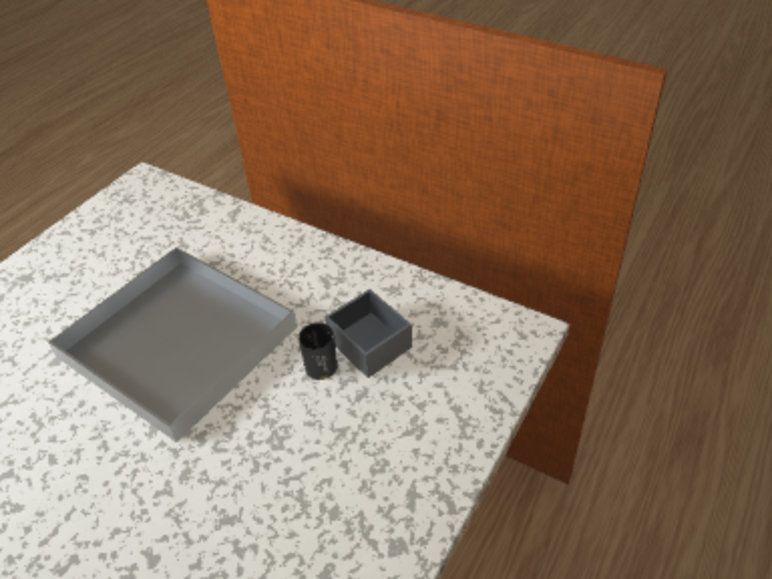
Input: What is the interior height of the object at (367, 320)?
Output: 4.7 centimetres
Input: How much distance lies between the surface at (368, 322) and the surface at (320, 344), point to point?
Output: 8.7 centimetres
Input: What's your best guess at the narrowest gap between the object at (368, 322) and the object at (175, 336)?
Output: 5.4 centimetres
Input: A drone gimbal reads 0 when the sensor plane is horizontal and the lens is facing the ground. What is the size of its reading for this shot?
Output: 44°
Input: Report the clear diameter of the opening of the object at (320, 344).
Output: 4.6 centimetres
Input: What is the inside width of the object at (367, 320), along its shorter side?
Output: 7.4 centimetres
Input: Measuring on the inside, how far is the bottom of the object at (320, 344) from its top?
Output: 6.4 centimetres
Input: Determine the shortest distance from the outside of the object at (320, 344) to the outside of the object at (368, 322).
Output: 1.2 centimetres
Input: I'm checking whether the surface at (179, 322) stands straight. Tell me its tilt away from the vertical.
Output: 90°
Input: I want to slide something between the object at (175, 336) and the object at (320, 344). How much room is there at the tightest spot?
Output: 5.4 centimetres
